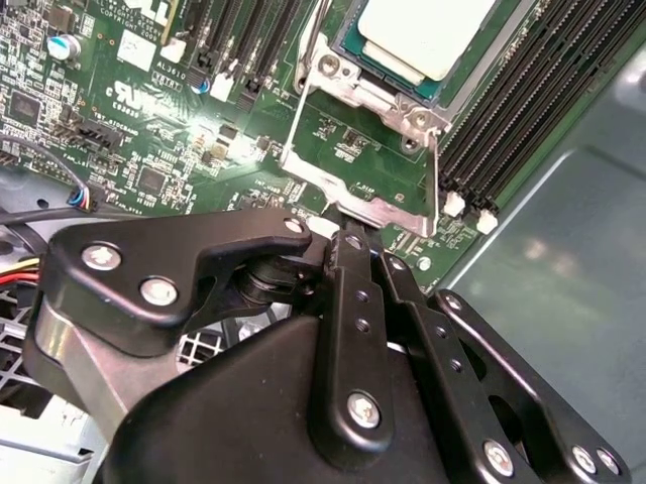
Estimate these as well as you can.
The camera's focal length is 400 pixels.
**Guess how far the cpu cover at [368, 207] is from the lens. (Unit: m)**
Around 0.161 m.

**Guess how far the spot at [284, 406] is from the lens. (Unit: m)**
Around 0.065 m.

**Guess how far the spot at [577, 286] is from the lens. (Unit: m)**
Around 0.154 m.

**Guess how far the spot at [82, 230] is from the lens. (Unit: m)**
Around 0.073 m.

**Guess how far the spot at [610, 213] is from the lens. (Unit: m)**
Around 0.154 m.

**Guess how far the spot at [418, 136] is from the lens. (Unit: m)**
Around 0.183 m.

